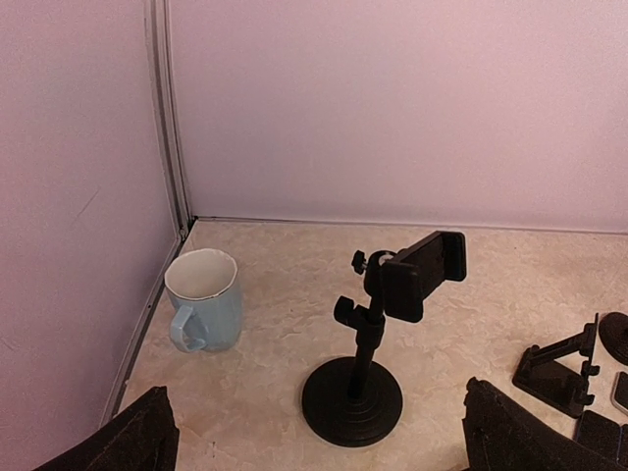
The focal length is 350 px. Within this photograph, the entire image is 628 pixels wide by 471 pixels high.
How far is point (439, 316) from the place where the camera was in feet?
1.532

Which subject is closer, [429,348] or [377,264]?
[377,264]

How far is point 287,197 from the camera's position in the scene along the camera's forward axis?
0.648 meters

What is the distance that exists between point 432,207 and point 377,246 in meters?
0.159

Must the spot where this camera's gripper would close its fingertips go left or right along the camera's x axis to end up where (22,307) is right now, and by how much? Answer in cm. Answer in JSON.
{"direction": "left", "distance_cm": 27.1}

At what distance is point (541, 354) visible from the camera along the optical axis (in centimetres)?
35.6

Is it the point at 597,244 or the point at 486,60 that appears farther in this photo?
the point at 597,244

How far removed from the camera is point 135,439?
0.228ft

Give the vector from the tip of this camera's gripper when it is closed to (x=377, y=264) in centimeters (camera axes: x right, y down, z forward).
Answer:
(3.8, -3.3, 12.3)

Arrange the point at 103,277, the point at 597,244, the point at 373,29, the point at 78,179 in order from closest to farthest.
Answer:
1. the point at 78,179
2. the point at 103,277
3. the point at 373,29
4. the point at 597,244

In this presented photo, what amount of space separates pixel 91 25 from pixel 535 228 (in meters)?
0.891

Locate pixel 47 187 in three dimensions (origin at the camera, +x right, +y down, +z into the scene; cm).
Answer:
(-26.8, -4.8, 27.3)

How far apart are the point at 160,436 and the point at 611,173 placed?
3.041ft

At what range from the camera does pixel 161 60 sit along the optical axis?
472mm

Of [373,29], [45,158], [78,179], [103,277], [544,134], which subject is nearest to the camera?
[45,158]

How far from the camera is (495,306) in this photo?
48.0 centimetres

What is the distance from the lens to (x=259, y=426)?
331mm

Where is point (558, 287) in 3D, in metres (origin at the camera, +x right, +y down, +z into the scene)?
(0.438, 0.093, 0.512)

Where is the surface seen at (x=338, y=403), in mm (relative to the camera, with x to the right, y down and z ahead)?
(24, 178, 340)

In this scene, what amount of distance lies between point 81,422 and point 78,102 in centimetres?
36.8

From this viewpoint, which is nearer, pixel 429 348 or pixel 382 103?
pixel 429 348

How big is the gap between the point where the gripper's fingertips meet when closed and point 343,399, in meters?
0.279

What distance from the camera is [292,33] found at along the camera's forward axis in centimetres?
47.6

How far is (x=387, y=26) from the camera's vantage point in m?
0.467

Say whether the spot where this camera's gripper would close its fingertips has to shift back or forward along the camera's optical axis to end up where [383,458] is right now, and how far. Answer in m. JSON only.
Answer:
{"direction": "forward", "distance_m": 0.208}

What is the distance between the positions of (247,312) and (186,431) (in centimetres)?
18.7

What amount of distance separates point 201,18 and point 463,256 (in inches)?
20.09
